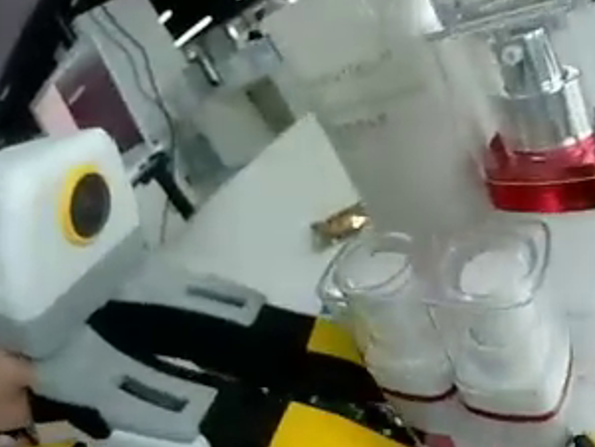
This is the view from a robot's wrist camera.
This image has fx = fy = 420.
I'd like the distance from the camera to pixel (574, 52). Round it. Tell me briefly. The estimated depth of pixel (574, 52) from the camera is 0.07 metres.
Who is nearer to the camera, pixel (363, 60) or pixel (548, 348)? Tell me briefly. Out of pixel (363, 60) and pixel (548, 348), closest to the camera is pixel (548, 348).
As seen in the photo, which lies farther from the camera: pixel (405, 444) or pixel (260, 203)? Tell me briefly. Looking at pixel (405, 444) and pixel (260, 203), the one further back is pixel (260, 203).
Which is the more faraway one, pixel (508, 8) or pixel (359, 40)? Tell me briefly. Between pixel (508, 8) and pixel (359, 40), the one lying at greater depth is pixel (359, 40).
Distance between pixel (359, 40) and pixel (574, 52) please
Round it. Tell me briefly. distance from pixel (359, 40) to pixel (574, 52) is roughly 0.06 metres
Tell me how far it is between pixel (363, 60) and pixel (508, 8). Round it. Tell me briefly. A string stretched from pixel (363, 60) to pixel (508, 8) would measure 0.04 metres.
